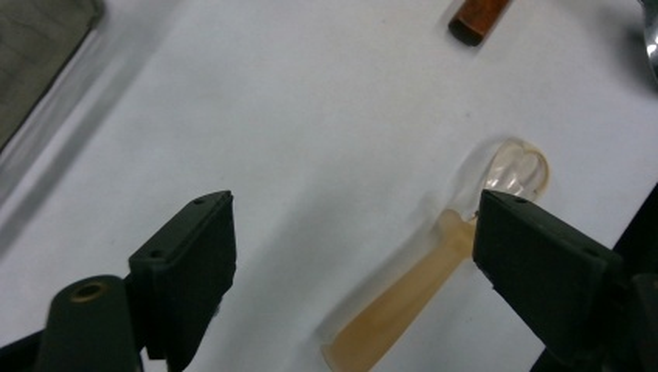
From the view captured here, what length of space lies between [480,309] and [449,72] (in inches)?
4.20

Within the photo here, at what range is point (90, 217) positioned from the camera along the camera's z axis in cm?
14.2

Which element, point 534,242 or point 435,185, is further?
point 435,185

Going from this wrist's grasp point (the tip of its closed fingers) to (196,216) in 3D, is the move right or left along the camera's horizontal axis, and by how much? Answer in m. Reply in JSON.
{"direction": "left", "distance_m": 0.041}

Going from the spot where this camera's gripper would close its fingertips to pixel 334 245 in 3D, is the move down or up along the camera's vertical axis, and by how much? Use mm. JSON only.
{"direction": "down", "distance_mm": 18}

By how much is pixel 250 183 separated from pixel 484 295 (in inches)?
4.49

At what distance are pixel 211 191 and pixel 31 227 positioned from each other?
7.7 centimetres

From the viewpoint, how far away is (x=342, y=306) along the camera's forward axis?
145mm

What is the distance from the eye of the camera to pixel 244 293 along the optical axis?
0.144m

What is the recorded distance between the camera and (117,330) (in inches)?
2.04

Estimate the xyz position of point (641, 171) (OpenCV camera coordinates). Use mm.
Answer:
(143, -7, 153)

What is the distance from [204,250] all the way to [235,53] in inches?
4.06

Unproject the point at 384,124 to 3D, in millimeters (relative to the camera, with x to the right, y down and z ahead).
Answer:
(24, -27, 149)

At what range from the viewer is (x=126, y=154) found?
14.4 centimetres

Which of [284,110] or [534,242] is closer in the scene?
[534,242]

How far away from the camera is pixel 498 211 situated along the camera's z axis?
0.285 feet

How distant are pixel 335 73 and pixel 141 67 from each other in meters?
0.085

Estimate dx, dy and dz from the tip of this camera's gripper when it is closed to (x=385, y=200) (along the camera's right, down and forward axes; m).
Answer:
(0.015, -0.001, 0.034)

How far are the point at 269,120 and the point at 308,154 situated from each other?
0.074 ft

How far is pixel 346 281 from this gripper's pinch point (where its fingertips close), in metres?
0.047

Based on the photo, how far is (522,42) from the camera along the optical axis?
0.153 metres

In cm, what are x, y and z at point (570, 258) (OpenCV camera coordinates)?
(4.7, 1.4, 6.6)

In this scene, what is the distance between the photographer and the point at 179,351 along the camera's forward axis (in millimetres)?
67

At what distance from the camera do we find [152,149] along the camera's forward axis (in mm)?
144
